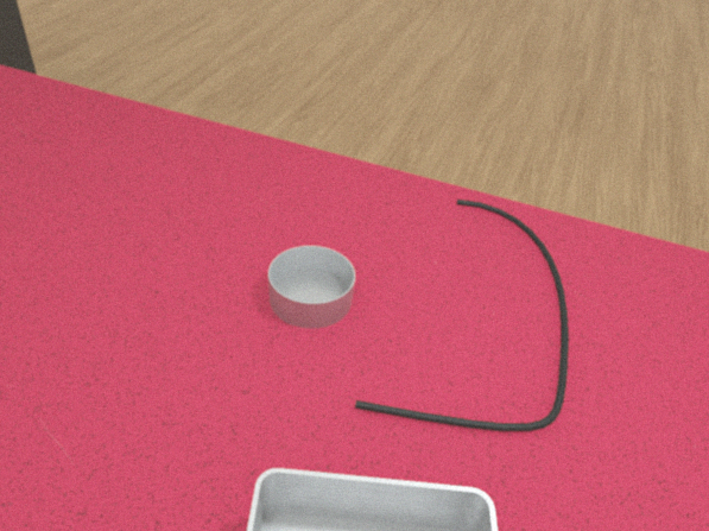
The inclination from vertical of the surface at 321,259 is 1°.
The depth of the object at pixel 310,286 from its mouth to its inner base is 22 millimeters.
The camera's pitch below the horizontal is 41°.
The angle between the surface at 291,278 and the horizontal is 1°.
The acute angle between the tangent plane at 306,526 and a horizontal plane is 0°.
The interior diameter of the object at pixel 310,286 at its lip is 64 millimeters.
